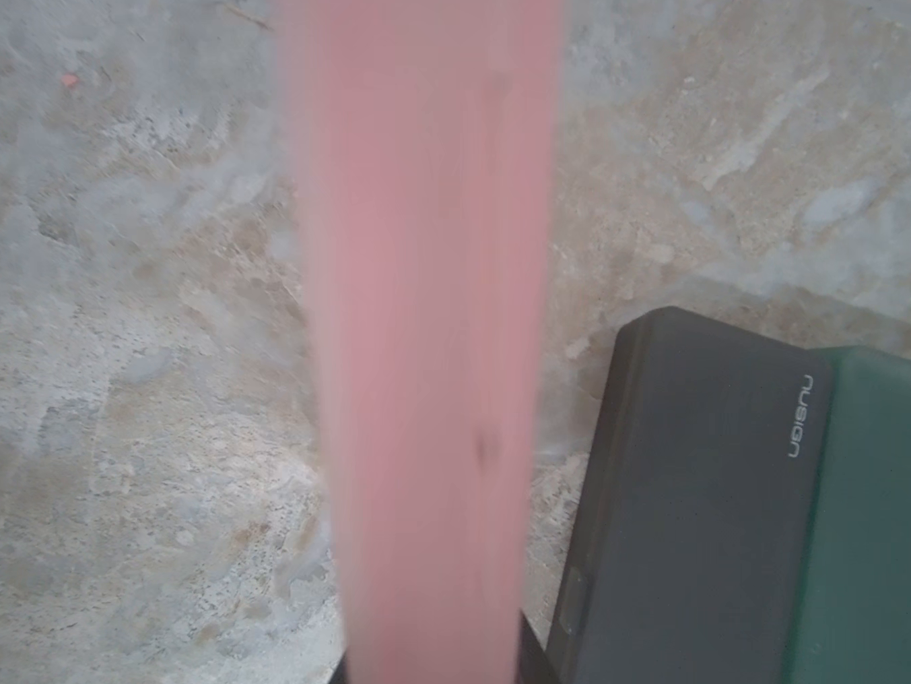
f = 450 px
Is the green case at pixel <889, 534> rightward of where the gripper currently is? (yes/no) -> Yes.
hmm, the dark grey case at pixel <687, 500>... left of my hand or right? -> I'd say right.
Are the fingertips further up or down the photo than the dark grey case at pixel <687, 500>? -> In the photo, the fingertips appear further down.
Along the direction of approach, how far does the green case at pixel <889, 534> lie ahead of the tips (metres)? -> 0.051 m in the pointing direction.
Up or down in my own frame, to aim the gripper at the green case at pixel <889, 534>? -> You'd move down.
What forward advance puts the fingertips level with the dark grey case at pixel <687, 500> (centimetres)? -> Close to 5.1 cm.
